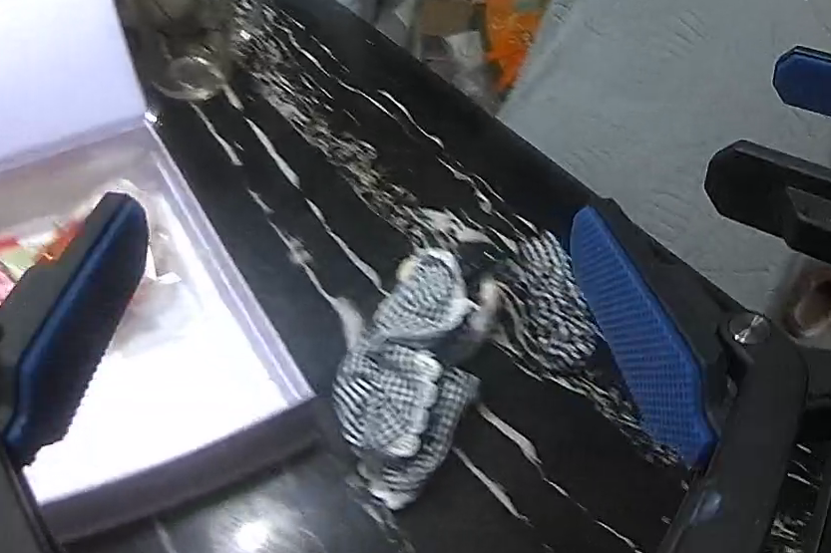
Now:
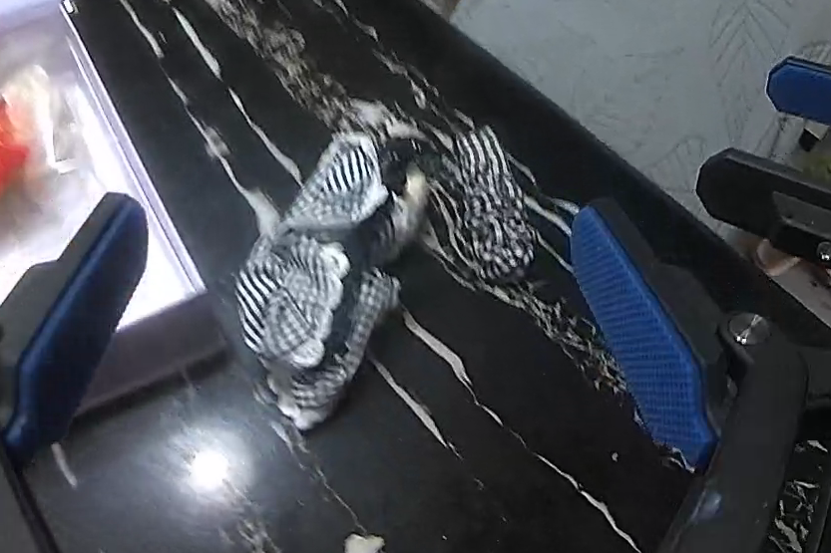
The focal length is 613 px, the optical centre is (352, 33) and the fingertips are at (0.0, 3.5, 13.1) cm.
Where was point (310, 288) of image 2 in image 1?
[404, 389]
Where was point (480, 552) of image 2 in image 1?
out of view
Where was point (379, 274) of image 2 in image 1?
[460, 372]
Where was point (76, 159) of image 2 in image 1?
[170, 270]
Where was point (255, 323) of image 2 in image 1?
[355, 421]
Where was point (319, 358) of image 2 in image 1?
[414, 449]
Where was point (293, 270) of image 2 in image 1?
[387, 374]
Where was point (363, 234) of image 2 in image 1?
[446, 339]
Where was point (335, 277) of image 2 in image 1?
[427, 379]
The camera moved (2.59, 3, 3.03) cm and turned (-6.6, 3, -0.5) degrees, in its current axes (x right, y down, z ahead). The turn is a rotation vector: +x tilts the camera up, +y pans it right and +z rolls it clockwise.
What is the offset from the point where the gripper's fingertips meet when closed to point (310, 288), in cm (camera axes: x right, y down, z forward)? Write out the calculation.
Same point in image 1: (404, 389)
Lens distortion: too large to triangulate
Depth by eye ≈ 23.2 cm
Right of the camera ≈ -1.7 cm
Down from the camera ≈ 10.3 cm
Offset = (right, down, depth) - fingertips = (-1.7, 10.3, 23.2) - (0.0, 3.5, 13.1) = (-1.7, 6.8, 10.1) cm
Between the fingers? no
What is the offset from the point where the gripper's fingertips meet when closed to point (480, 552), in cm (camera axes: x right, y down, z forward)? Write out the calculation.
Same point in image 1: out of view, so can't triangulate
Depth by eye ≈ 18.2 cm
Right of the camera ≈ 5.3 cm
Down from the camera ≈ 21.7 cm
Offset = (right, down, depth) - fingertips = (5.3, 21.7, 18.2) - (0.0, 3.5, 13.1) = (5.3, 18.2, 5.1) cm
Between the fingers? no
